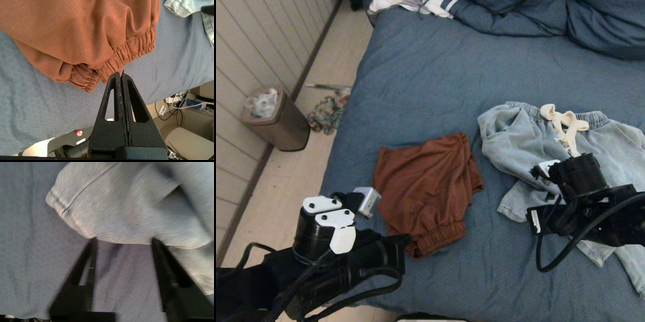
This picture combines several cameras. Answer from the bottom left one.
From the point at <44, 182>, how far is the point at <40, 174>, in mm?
7 millimetres
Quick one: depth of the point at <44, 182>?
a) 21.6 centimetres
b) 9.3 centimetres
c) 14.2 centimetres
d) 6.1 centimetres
c) 14.2 centimetres
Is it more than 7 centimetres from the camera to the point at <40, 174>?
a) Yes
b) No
a) Yes
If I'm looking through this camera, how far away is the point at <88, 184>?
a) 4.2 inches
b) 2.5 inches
a) 4.2 inches
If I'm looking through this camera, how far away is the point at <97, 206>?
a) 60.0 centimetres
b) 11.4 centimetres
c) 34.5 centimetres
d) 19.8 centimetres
b) 11.4 centimetres
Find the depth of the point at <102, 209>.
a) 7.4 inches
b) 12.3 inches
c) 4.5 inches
c) 4.5 inches
